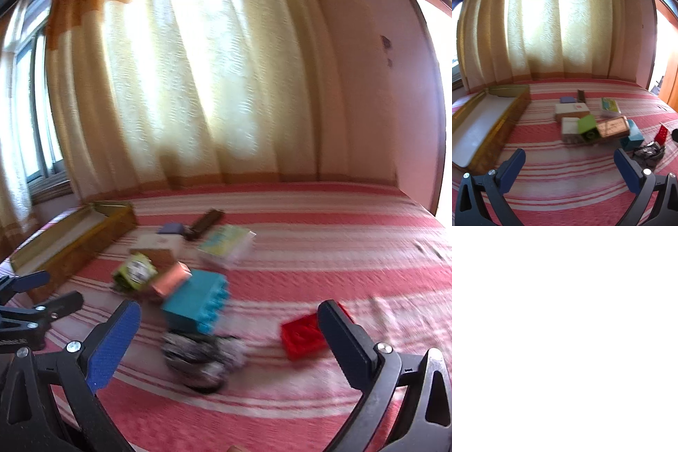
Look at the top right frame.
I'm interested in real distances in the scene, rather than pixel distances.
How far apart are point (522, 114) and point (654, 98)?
0.652 m

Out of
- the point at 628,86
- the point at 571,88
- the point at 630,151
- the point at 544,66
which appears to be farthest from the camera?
the point at 628,86

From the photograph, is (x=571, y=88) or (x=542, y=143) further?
(x=571, y=88)

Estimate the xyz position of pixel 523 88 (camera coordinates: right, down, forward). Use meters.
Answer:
(-0.131, -0.079, 0.311)

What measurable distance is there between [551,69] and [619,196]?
1.728 feet

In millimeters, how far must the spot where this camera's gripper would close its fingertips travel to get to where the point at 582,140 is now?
69

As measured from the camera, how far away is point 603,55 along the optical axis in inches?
18.83

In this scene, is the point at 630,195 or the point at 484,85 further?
the point at 484,85

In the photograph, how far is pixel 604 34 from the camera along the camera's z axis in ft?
1.333

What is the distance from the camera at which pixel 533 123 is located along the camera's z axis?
9.43 inches

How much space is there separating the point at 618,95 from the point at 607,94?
5.0 cm

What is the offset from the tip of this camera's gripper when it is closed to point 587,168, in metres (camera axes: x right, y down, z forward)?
(0.031, 0.047, 0.024)

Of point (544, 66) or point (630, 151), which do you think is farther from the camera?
point (544, 66)

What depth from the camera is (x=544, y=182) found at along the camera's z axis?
130mm

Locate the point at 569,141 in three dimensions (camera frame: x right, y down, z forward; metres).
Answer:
(0.008, 0.053, 0.191)

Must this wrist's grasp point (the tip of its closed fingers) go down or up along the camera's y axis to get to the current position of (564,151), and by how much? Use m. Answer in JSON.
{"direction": "down", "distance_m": 0.026}

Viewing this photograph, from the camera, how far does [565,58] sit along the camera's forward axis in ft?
1.563

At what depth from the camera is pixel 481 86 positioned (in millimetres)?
435

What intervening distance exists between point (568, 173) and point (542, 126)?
0.121 meters

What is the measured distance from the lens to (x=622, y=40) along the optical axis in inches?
15.97

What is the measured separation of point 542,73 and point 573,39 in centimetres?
22.6

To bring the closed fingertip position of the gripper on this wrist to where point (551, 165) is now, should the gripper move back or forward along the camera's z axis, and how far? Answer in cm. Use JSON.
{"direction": "forward", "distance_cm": 2.7}

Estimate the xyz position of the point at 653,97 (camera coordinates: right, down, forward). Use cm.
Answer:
(51.3, -10.1, 45.3)

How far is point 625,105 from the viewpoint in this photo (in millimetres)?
332

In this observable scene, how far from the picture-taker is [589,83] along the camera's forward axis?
49.7cm

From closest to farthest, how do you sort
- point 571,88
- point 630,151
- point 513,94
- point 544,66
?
1. point 630,151
2. point 513,94
3. point 571,88
4. point 544,66

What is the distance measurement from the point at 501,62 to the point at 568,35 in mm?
335
